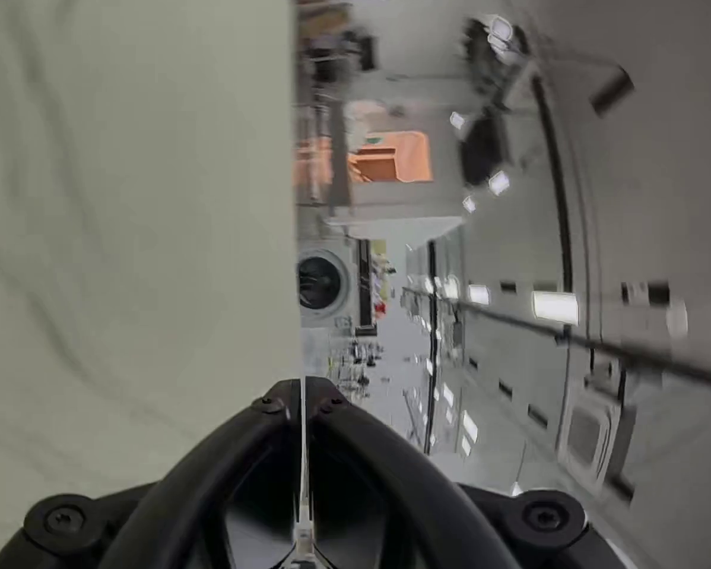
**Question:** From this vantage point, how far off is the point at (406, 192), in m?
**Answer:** 6.98 m

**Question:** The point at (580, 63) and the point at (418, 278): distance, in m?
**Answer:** 6.89 m

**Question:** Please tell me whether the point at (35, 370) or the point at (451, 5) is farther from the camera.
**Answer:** The point at (451, 5)

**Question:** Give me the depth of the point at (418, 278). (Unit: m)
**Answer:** 9.73 m

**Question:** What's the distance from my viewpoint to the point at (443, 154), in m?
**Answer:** 6.92 m

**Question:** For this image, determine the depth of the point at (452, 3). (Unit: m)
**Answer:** 4.27 m

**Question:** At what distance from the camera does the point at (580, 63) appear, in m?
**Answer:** 4.67 m

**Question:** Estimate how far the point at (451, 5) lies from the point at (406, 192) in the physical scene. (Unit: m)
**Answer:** 3.87 m

